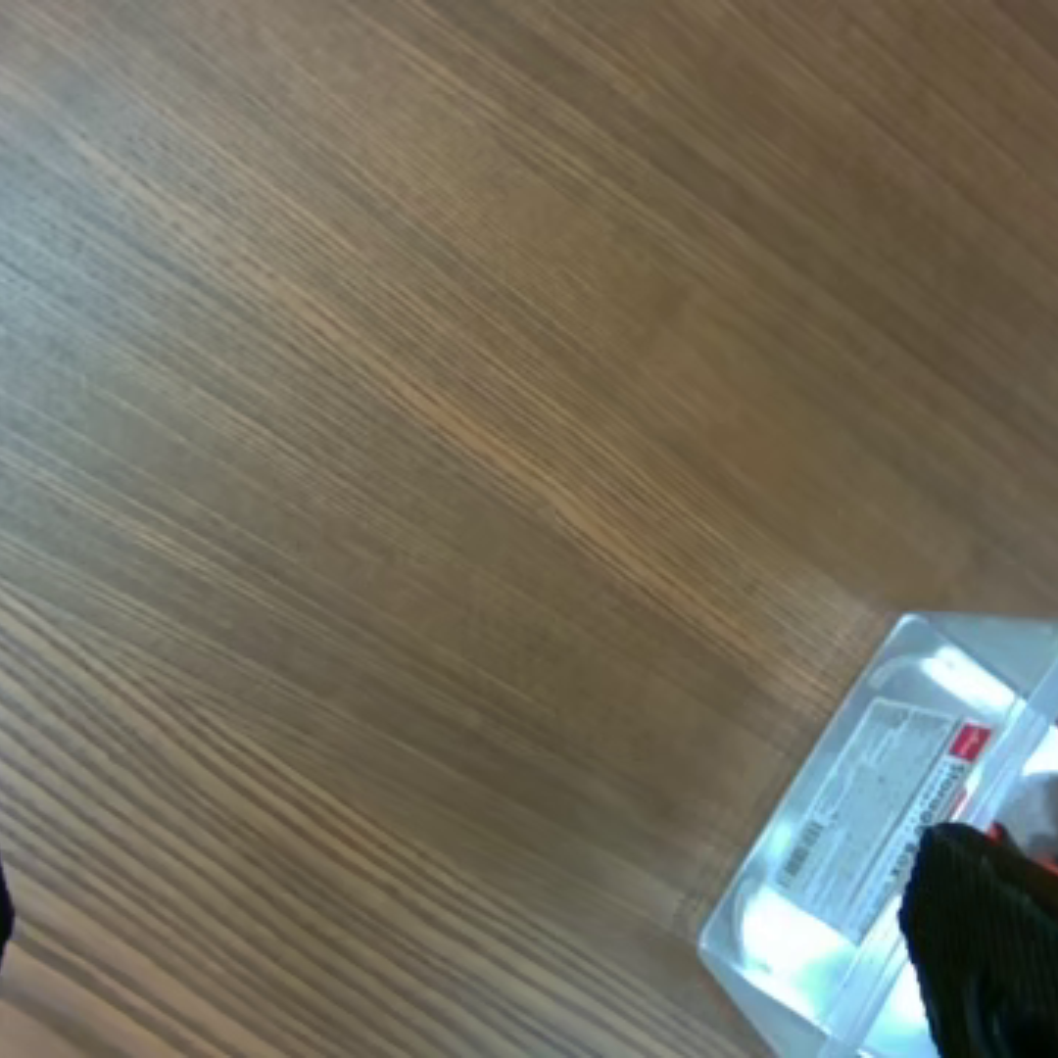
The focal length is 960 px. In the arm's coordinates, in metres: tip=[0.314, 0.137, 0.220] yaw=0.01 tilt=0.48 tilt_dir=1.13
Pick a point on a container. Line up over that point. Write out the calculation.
Container: pixel (1012, 721)
Spot straight below the gripper: (306, 613)
Error right in the image ≈ 0.202 m
Error up in the image ≈ -0.026 m
Image right, in the arm's axes = (cos(yaw), sin(yaw)) = (cos(0.01), sin(0.01)) = (1.000, 0.010)
Image up, in the arm's axes = (-sin(yaw), cos(yaw)) = (-0.010, 1.000)
Move = error right · image right + error up · image up = 0.202 · (1.000, 0.010) + (-0.026) · (-0.010, 1.000) = (0.202, -0.024) m
Goal = tip + move = (0.314, 0.137) + (0.202, -0.024) = (0.516, 0.113) m
Distance to move = √(0.202² + (-0.024)²) = 0.203 m
Already lined up (within 0.02 m)? 0.203 ≥ 0.02, so no
